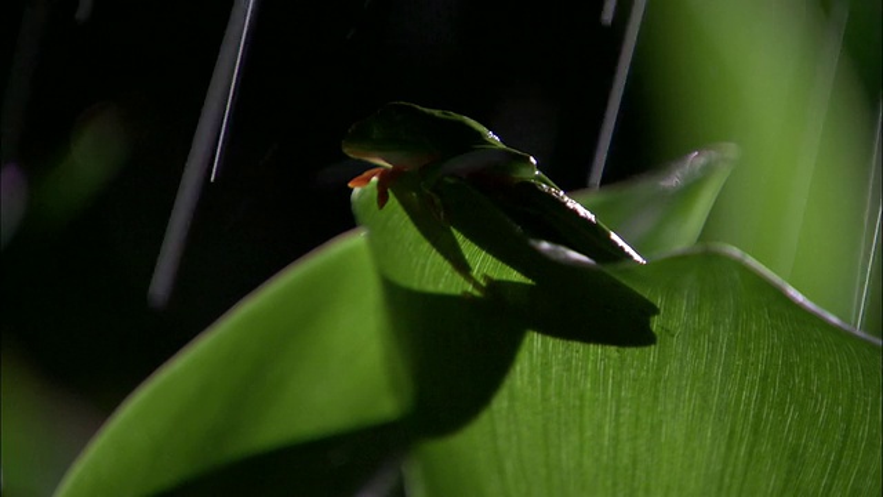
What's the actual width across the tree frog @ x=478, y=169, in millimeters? approx. 17 mm
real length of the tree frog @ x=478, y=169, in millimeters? approx. 54 mm
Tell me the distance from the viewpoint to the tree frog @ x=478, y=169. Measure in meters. approx. 0.233 m
